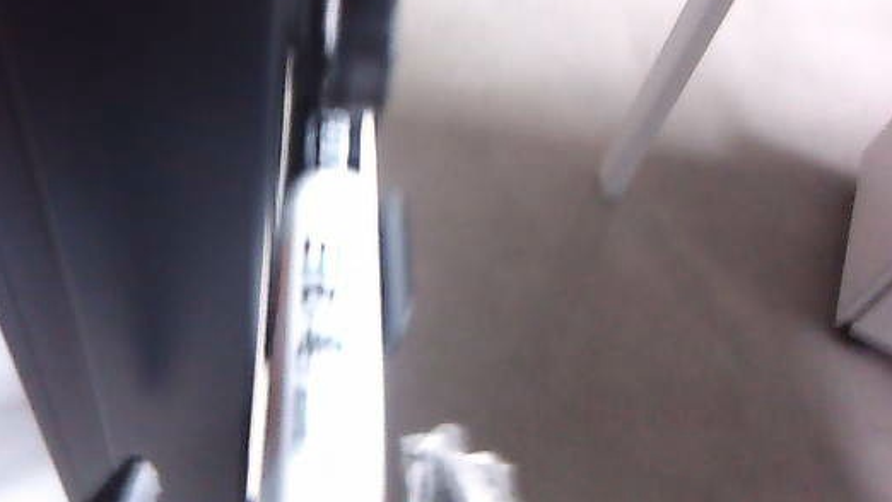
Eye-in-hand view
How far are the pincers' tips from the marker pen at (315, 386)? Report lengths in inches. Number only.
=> 0.4
